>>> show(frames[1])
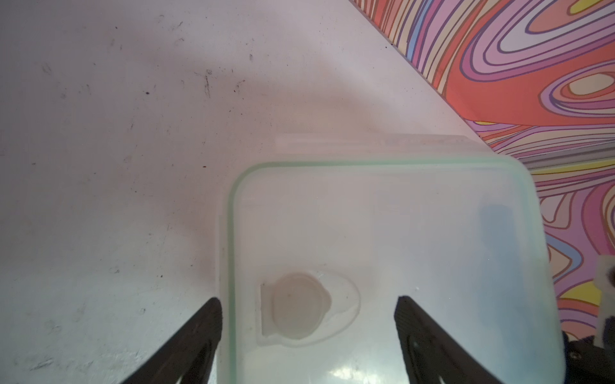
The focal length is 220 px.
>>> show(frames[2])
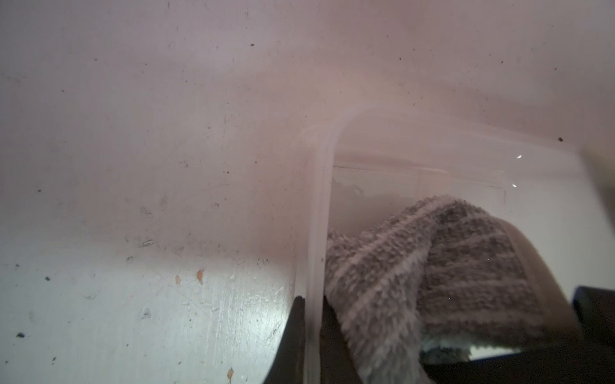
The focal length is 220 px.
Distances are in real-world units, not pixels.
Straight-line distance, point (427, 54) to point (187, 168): 18.2cm.
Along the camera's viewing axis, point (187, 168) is 12.7cm out.
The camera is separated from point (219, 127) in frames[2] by 13.0cm.
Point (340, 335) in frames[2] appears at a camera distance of 7.2cm.
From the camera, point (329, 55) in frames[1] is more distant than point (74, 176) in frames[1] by 13.5cm.
